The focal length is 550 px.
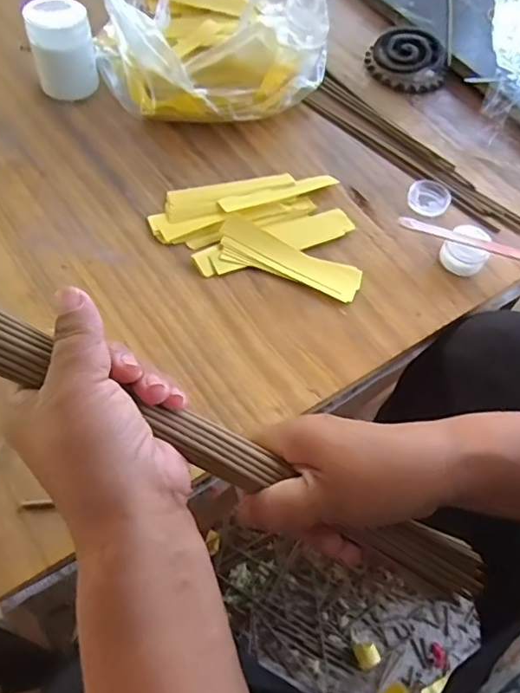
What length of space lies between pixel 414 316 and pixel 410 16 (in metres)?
0.40

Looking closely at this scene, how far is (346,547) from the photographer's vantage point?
283mm

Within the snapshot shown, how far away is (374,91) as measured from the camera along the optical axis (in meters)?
0.58

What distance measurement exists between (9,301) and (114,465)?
0.24m

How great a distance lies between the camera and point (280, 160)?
0.51 m

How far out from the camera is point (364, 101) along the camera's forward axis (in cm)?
55.7

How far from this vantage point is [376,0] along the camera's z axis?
2.117 ft

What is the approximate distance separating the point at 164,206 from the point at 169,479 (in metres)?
0.29

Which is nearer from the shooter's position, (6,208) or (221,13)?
(6,208)

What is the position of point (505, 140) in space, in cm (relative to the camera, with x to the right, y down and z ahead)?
(24.3, -20.3, 54.3)

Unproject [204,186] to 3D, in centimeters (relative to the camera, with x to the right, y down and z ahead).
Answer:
(-4.9, -14.0, 48.1)

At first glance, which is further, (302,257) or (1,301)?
(302,257)

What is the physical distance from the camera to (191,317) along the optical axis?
1.363 ft

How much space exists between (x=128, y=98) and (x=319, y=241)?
0.24 m

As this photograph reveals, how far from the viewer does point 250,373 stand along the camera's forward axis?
1.298ft

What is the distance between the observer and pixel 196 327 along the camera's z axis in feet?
1.35

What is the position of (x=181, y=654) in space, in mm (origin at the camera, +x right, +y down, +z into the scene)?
(-32, 126, 220)

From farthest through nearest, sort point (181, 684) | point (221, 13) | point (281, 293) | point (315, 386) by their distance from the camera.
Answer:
point (221, 13)
point (281, 293)
point (315, 386)
point (181, 684)

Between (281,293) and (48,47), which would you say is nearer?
(281,293)

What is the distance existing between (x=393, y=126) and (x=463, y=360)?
0.873 ft

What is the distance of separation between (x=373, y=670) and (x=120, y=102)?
28.12 inches

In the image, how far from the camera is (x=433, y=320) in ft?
1.42

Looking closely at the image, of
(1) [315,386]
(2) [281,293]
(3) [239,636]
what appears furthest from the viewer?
(3) [239,636]
